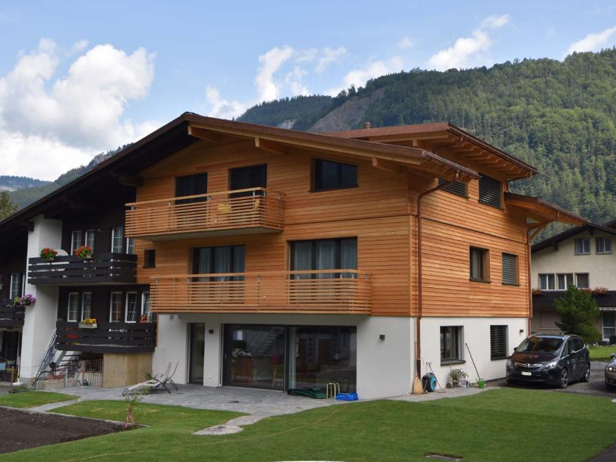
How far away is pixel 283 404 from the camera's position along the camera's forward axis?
19.2 metres

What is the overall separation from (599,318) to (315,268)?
29.6 meters

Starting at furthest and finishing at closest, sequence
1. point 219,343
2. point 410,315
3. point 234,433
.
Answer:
point 219,343 → point 410,315 → point 234,433

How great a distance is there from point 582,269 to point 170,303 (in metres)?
30.5

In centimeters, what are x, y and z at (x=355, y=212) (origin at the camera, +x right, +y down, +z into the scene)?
(149, -56, 2085)

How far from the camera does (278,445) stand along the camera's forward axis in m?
13.0

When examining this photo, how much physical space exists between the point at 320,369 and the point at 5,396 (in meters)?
10.9

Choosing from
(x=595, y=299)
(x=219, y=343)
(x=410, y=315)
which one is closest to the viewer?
(x=410, y=315)

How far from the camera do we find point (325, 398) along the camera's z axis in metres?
20.4

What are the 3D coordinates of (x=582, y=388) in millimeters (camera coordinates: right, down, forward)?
(8820, 5061, 21509)

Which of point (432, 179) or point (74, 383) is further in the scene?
point (74, 383)

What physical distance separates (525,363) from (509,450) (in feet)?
32.5

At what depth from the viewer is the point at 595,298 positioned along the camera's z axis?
41727 millimetres

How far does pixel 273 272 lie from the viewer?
832 inches

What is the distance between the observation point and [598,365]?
96.1 ft

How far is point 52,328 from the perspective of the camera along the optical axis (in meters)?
29.0

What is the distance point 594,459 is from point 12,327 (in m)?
25.3

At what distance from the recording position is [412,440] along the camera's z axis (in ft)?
43.9

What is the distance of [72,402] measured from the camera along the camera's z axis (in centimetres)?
2110

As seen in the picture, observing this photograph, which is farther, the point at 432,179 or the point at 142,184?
the point at 142,184

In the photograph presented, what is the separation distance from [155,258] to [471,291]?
11818mm

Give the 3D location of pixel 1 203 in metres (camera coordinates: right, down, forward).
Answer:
(-26.74, -2.42, 59.53)
